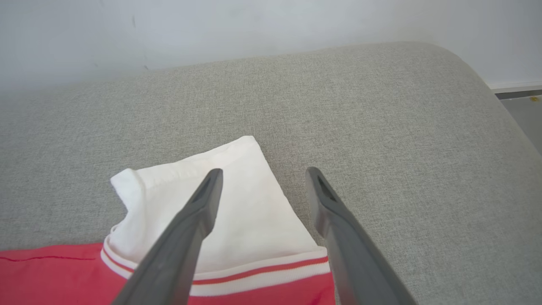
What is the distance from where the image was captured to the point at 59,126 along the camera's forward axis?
229 millimetres

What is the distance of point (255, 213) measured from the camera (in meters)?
0.17

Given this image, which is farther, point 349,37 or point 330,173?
point 349,37

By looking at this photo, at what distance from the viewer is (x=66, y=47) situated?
0.35 m

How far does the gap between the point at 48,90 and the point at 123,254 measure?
29.7 centimetres

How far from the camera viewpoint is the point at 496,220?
0.17 m

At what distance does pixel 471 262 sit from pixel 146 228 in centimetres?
24.9

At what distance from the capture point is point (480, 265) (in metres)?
0.15

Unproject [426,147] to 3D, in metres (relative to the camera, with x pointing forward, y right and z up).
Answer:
(0.197, 0.149, 0.020)

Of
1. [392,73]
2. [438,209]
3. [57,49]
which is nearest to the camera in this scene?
[438,209]

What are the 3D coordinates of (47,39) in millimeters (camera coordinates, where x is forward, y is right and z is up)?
(328, -385, 221)

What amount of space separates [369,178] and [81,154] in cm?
28.5

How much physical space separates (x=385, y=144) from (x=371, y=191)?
5.4 cm

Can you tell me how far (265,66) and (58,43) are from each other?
1.255 ft

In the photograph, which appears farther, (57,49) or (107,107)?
(57,49)

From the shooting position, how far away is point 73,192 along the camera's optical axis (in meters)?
0.19

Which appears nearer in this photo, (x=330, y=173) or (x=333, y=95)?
(x=330, y=173)

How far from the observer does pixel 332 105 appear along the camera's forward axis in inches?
8.80

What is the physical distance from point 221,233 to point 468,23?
0.58 metres

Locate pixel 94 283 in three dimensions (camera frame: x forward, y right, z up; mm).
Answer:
(151, -135, -88)

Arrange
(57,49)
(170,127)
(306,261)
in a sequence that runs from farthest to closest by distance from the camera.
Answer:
1. (57,49)
2. (170,127)
3. (306,261)

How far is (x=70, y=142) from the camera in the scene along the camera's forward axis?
21.6 centimetres

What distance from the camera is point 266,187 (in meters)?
0.17
